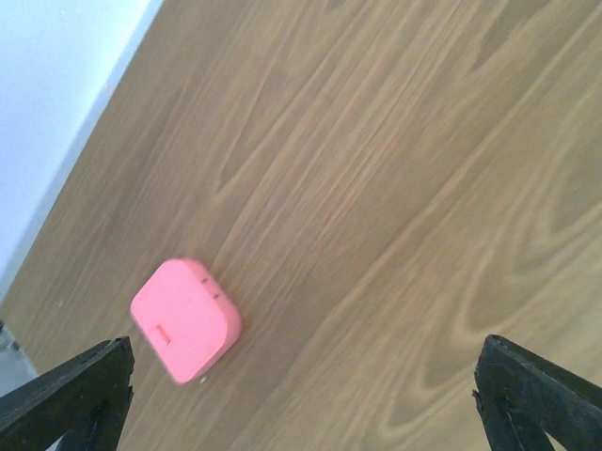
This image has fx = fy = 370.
At what distance from the camera does the pink plug seen at (x=186, y=320) appear?
=> About 8.6 in.
Say whether the surface at (x=278, y=381) is located less than 10 in from the camera that shot this. (Y/N)
=> Y.
What's the length of the vector from the surface at (x=254, y=243) to the pink plug seen at (x=186, y=320)?
=> About 2.4 in.
